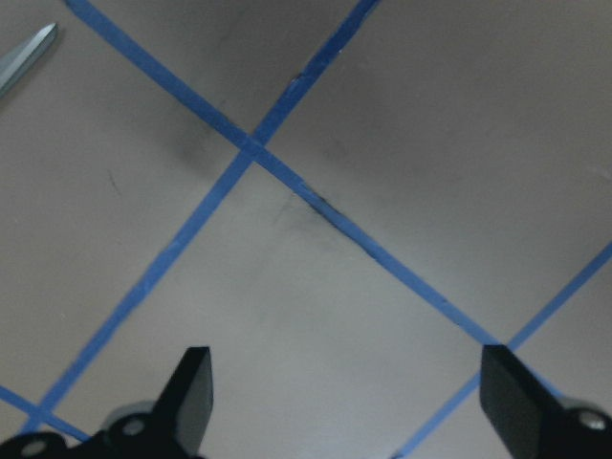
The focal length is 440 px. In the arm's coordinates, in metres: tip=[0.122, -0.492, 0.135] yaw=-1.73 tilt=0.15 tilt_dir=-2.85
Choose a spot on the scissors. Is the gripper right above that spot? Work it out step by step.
Scissors: pixel (15, 62)
Where the gripper would land: (314, 270)
Error right in the picture ≈ -0.160 m
Error up in the picture ≈ 0.127 m
Picture right, in the arm's axes = (cos(yaw), sin(yaw)) = (cos(-1.73), sin(-1.73)) = (-0.159, -0.987)
Picture up, in the arm's axes = (-sin(yaw), cos(yaw)) = (0.987, -0.159)
Move = error right × picture right + error up × picture up = -0.160 × (-0.159, -0.987) + 0.127 × (0.987, -0.159) = (0.151, 0.138) m
New position = tip + move = (0.122, -0.492) + (0.151, 0.138) = (0.273, -0.354) m
Distance to move = √(0.151² + 0.138²) = 0.205 m
Lined up (within 0.02 m)? 0.205 ≥ 0.02, so no
